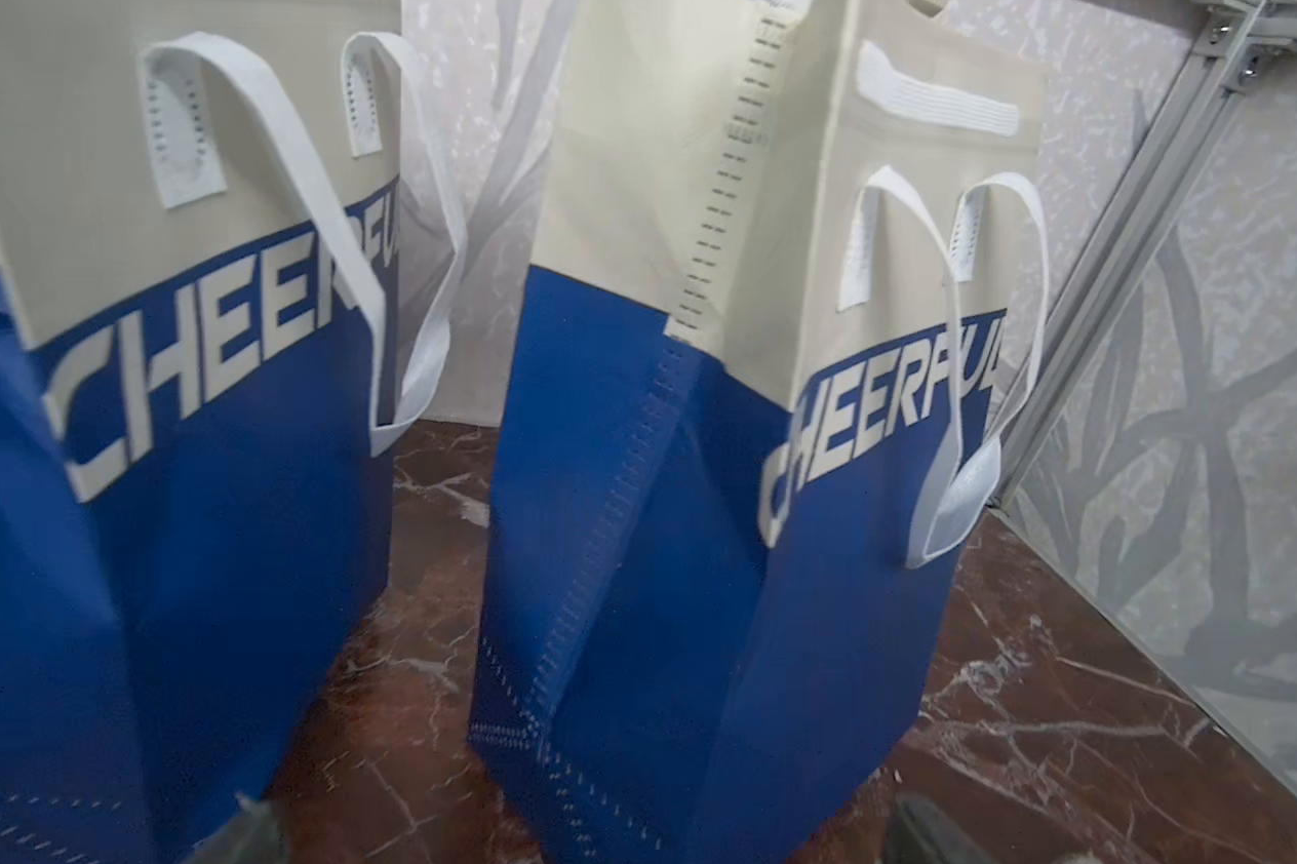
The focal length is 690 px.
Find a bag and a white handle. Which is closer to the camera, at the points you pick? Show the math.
Bag: at (749, 462), depth ≈ 15.8 cm
White handle: at (954, 492), depth ≈ 20.9 cm
Compare the depths: 15.8 < 20.9
Closer to the camera: bag
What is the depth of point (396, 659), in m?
0.319
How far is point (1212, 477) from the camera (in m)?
0.516
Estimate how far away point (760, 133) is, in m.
0.143
